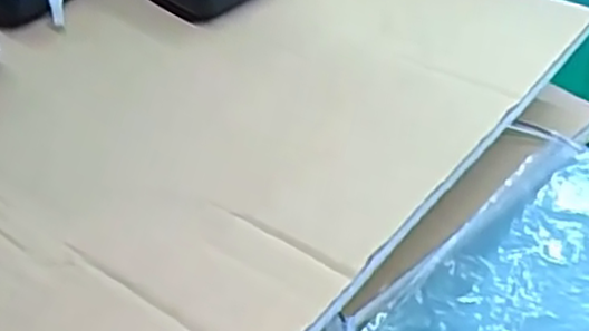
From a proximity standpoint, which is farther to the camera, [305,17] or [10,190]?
[305,17]

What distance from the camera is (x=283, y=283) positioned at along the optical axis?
0.32 m

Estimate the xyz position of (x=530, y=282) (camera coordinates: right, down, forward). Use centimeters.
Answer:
(11.2, 5.6, 37.3)

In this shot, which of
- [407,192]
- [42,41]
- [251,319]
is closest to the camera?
[251,319]

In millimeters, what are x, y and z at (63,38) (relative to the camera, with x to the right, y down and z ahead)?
(-133, -73, 455)

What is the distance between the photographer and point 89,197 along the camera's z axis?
37.1cm

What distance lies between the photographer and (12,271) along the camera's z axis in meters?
0.33

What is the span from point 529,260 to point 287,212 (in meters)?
0.12

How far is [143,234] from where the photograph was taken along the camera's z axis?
351 mm

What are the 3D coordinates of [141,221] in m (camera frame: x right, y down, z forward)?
(-0.070, 0.025, 0.358)

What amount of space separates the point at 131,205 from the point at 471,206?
6.87 inches

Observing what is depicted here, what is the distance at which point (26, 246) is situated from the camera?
34.2 cm

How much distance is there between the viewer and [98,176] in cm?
38.3

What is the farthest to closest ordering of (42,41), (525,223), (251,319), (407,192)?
1. (42,41)
2. (525,223)
3. (407,192)
4. (251,319)

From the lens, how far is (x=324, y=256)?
32.8 cm

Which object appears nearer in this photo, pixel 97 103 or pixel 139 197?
pixel 139 197

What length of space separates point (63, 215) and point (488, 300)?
0.20 m

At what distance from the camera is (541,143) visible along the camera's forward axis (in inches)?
17.18

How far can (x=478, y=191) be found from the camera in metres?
0.42

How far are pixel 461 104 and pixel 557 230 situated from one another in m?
0.08

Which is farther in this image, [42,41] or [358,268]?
[42,41]

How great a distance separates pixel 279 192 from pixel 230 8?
149mm

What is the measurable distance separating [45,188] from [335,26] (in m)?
0.18
